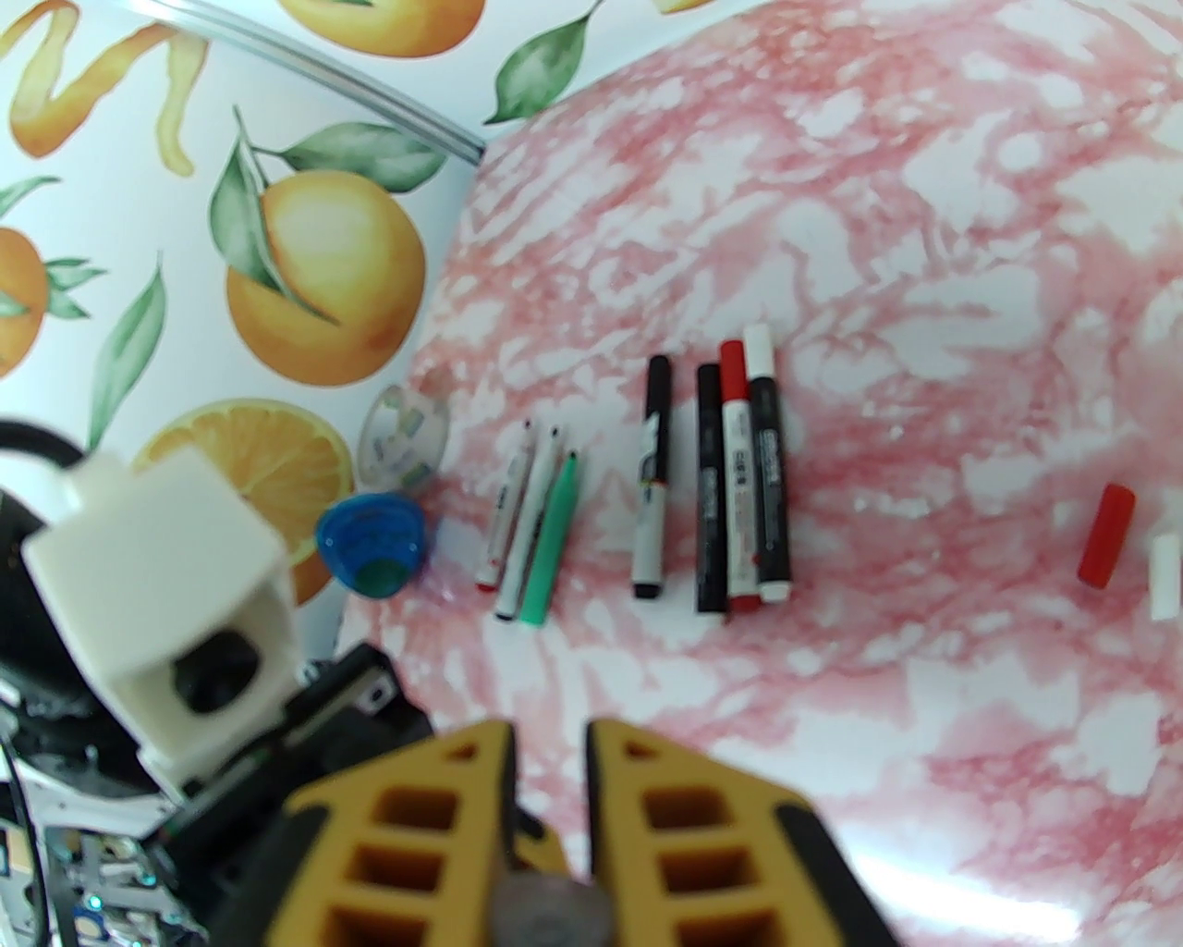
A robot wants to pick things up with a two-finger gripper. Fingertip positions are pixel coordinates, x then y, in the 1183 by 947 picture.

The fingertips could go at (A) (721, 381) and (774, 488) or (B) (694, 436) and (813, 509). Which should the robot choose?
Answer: B

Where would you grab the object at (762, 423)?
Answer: [[694, 478], [807, 449]]

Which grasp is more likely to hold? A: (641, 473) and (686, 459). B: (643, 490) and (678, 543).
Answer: A

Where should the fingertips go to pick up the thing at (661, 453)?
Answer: [[632, 467], [696, 449]]

